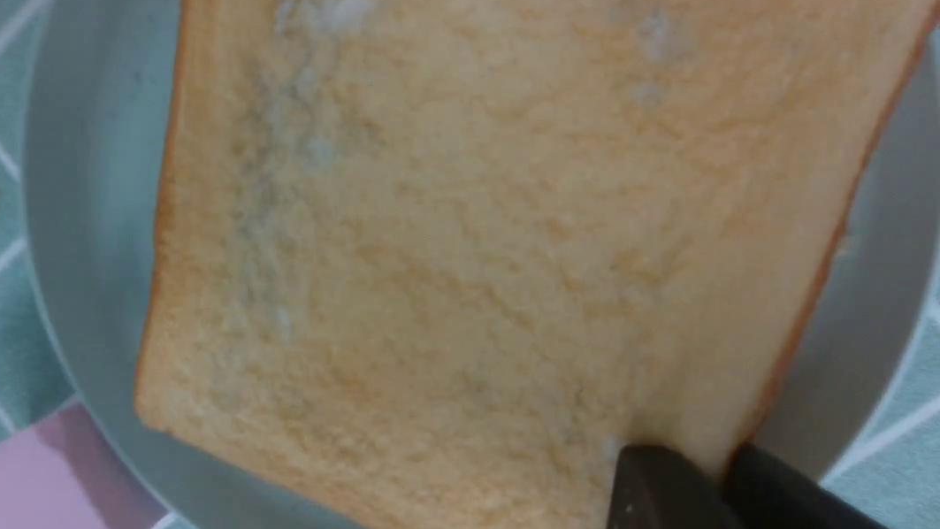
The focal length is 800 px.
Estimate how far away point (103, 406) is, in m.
0.186
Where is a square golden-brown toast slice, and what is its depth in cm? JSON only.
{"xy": [445, 272], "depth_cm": 12.2}
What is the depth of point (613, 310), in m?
0.111
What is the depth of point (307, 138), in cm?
12.6
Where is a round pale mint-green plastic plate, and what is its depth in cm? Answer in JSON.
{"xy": [83, 246], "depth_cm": 19.2}
